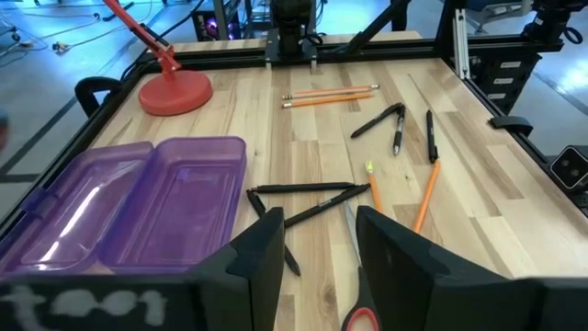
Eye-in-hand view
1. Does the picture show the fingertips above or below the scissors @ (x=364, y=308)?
above
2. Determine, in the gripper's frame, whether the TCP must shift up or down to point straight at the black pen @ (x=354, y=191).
down
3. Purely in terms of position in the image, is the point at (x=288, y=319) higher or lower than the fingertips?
lower
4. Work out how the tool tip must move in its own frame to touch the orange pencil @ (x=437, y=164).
20.0 cm right, 8.9 cm down, 32.1 cm forward
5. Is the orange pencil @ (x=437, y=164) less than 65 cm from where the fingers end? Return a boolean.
true
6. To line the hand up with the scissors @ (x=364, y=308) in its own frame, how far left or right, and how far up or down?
5.7 cm right, 17.5 cm down
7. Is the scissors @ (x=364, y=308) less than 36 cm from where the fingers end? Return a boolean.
true
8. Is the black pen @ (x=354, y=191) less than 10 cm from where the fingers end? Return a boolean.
false
